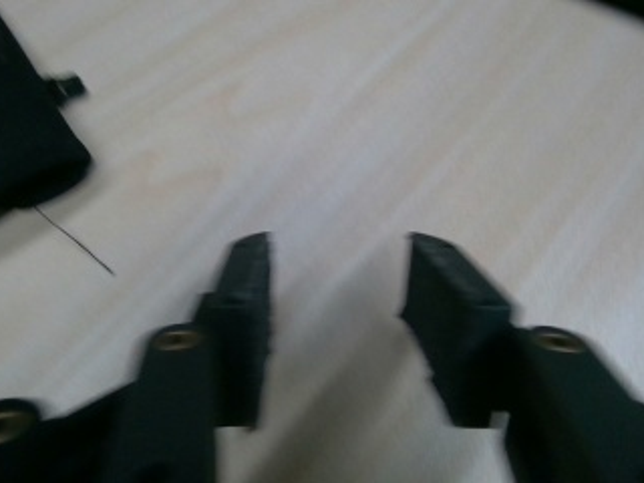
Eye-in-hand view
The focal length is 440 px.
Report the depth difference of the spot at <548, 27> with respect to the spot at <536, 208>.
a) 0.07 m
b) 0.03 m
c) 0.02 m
b

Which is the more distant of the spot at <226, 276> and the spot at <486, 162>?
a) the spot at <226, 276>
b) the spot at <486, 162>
b

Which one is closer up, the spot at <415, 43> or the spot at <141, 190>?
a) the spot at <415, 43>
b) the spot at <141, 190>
b

